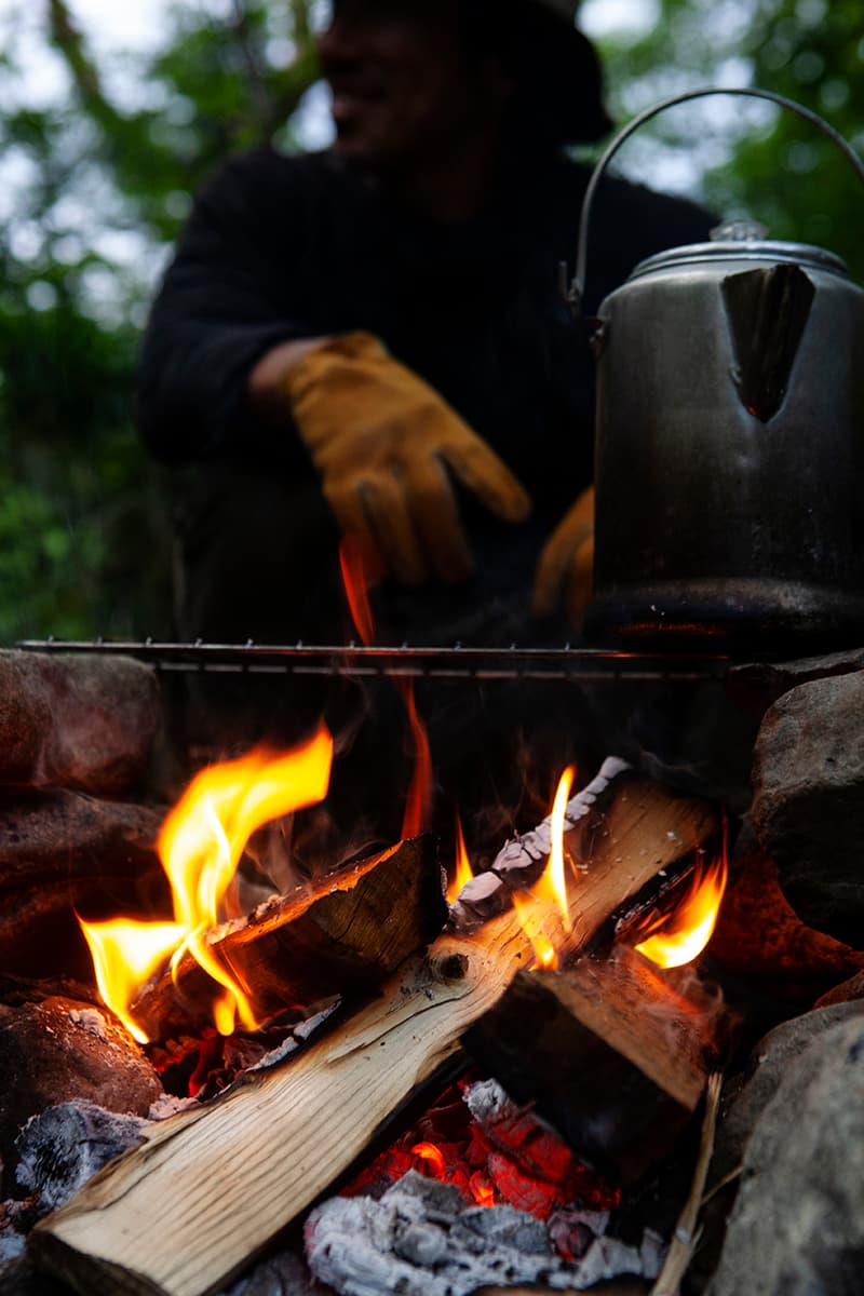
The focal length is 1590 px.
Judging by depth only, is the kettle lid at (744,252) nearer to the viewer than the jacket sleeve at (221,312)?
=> Yes.
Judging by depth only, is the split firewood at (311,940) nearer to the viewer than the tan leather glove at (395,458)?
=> Yes.
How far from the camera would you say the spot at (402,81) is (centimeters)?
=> 153.0 cm.
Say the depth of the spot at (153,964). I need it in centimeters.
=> 102.2 cm.
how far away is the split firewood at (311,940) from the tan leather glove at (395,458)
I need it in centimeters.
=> 48.4 cm.
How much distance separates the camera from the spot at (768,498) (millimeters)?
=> 1014 mm.
